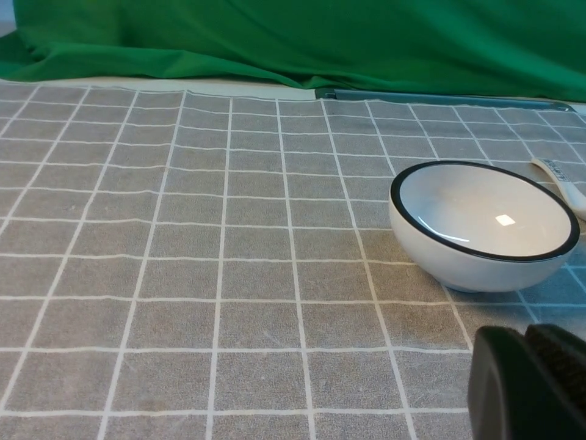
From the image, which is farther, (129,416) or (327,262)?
(327,262)

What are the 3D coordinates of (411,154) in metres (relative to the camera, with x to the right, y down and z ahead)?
(0.108, -0.060, 0.502)

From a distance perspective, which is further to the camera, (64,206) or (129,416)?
(64,206)

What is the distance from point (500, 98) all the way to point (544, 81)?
5.3 cm

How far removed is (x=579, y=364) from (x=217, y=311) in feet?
0.79

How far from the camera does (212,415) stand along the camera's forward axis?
0.848 feet

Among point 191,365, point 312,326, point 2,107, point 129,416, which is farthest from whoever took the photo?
point 2,107

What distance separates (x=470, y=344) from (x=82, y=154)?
32.8cm

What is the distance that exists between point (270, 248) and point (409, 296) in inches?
3.77

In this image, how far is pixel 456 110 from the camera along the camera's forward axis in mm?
589

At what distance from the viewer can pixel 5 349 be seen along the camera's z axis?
0.28m

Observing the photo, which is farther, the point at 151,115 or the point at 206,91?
the point at 206,91

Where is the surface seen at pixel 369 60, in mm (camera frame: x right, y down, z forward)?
(85, -177, 614)

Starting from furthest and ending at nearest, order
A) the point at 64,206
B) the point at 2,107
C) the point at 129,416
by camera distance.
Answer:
the point at 2,107 → the point at 64,206 → the point at 129,416

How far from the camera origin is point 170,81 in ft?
1.93

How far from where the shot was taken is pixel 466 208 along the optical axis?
374 mm

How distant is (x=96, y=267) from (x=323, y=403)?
163mm

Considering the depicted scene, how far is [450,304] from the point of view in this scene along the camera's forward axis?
336 millimetres

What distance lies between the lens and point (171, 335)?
11.71 inches

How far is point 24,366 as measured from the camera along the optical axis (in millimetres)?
273

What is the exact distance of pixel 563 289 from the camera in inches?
14.12

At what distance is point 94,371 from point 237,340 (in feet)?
0.24

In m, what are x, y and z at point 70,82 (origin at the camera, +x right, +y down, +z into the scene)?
(-0.224, -0.139, 0.565)
